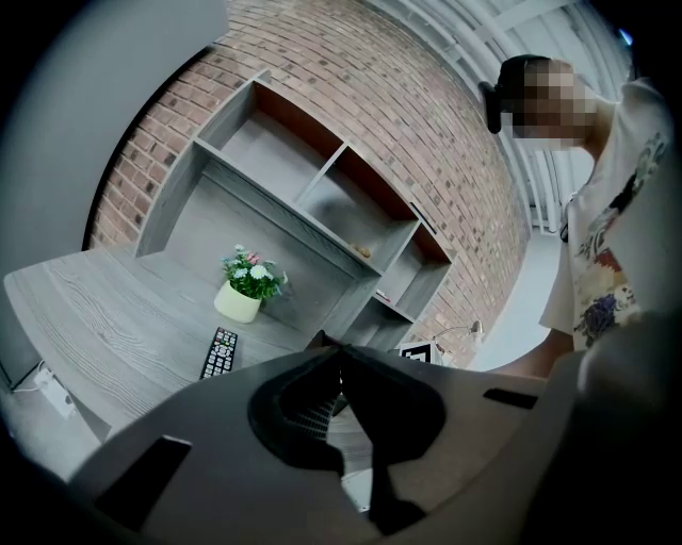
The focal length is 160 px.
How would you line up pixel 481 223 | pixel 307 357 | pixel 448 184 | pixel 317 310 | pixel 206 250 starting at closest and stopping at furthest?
pixel 307 357, pixel 206 250, pixel 317 310, pixel 448 184, pixel 481 223

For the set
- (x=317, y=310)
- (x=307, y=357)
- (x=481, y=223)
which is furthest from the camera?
(x=481, y=223)

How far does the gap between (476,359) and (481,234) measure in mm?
1189

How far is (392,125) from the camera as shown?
49.3 centimetres

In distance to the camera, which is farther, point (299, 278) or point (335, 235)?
point (299, 278)

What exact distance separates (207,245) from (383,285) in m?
0.64

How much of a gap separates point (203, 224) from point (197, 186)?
11.7 centimetres

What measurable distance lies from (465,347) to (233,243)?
165.8cm

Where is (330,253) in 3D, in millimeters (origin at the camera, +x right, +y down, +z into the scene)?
(-28, -53, 522)

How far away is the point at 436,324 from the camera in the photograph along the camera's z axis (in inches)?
32.53

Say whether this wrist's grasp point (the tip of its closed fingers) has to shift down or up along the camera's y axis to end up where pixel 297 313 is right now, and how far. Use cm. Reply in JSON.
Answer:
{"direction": "down", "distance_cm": 10.3}

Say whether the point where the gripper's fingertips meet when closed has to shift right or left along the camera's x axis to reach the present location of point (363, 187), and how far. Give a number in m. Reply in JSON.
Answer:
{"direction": "right", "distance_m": 0.072}

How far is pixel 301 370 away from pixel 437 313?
95.0cm

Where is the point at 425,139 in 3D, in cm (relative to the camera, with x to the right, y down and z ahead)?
(38.2, -57.8, 54.7)

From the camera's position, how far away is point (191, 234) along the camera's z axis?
1.261 ft

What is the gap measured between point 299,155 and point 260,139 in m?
0.13

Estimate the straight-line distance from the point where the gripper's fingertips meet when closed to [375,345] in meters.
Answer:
0.62

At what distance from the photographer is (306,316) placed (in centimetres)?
56.9

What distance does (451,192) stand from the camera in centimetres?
64.5

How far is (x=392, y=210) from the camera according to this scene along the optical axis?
511 millimetres

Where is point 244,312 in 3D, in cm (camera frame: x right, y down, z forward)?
(-25.6, 11.5, 39.1)

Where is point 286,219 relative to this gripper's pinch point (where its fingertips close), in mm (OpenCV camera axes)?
(-166, -202, 341)

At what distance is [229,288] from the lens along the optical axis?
0.37 meters

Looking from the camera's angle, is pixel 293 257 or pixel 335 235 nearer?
pixel 335 235

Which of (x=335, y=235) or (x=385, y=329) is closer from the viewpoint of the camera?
(x=335, y=235)

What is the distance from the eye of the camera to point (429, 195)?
614 millimetres

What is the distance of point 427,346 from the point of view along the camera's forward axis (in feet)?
0.73
